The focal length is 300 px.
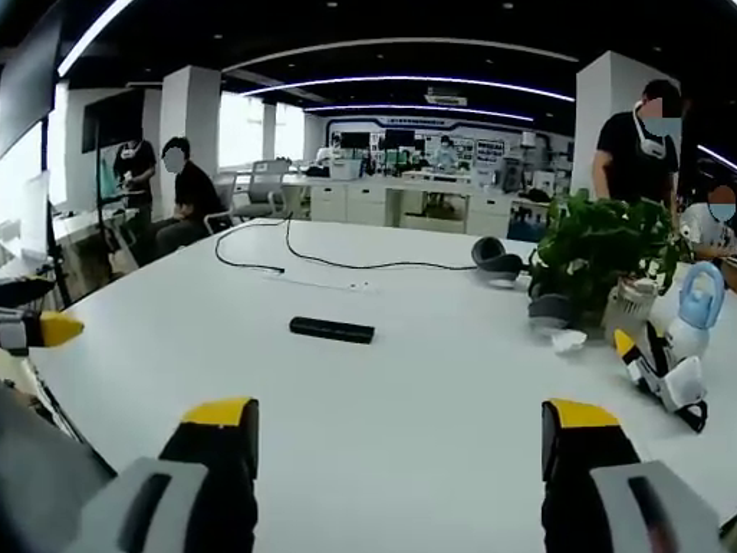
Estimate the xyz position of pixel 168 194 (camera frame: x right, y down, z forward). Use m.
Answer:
(-3.146, -1.223, 3.852)

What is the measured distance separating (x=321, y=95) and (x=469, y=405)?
6.727 metres

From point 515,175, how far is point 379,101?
3.962 metres

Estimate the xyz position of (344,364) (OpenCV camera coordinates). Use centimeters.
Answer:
(-3.8, 13.0, 43.8)

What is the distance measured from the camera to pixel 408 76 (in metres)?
4.186

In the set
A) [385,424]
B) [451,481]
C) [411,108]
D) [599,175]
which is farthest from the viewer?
[411,108]

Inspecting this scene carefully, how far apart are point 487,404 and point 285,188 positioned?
335.5 cm

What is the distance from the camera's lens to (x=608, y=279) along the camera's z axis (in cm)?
42.9

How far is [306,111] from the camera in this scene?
233.63 inches

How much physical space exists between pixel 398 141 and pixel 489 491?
5.933m

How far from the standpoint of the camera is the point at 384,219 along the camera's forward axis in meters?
2.876

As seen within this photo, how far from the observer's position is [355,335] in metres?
0.495

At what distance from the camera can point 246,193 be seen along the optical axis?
3.138 meters

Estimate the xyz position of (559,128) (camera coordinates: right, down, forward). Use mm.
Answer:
(4007, -3187, 4963)

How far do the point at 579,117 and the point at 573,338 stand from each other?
333.5 cm

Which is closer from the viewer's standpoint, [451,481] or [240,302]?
[451,481]

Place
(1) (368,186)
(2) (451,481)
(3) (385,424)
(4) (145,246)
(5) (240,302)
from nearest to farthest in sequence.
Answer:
(2) (451,481), (3) (385,424), (5) (240,302), (4) (145,246), (1) (368,186)

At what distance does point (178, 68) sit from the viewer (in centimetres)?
330.3

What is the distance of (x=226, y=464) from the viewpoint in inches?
2.63

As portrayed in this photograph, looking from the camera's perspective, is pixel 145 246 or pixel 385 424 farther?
pixel 145 246

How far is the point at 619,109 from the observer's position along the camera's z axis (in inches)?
63.97

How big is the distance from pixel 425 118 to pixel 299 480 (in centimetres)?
641.2

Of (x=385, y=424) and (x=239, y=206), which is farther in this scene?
(x=239, y=206)
